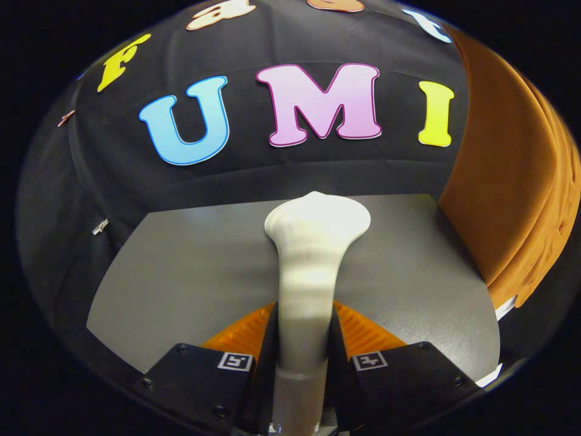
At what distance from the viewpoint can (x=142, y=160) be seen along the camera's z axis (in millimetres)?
519

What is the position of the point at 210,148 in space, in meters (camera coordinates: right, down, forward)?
(-0.239, -0.237, 0.520)

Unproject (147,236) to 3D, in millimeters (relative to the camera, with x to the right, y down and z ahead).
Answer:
(-228, 30, 254)

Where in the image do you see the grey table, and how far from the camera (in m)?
(185,272), 0.189 m

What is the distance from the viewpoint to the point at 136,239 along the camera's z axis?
0.830 ft

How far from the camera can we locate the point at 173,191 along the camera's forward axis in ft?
2.019

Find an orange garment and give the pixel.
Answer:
(509, 188)

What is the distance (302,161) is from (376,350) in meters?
0.554

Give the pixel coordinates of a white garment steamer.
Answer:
[310, 254]

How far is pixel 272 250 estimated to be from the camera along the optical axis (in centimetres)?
19.9

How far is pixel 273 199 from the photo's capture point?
2.111 feet

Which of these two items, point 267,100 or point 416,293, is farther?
point 267,100

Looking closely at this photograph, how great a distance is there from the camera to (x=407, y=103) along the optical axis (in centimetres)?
40.7

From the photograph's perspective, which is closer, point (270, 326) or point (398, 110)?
point (270, 326)

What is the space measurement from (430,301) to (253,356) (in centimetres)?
14.9

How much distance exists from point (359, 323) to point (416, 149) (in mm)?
639

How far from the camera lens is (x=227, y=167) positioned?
0.565m

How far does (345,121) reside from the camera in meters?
0.468

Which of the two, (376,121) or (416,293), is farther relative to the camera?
(376,121)

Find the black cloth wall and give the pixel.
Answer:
(113,181)

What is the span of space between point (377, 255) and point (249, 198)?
52.8 centimetres
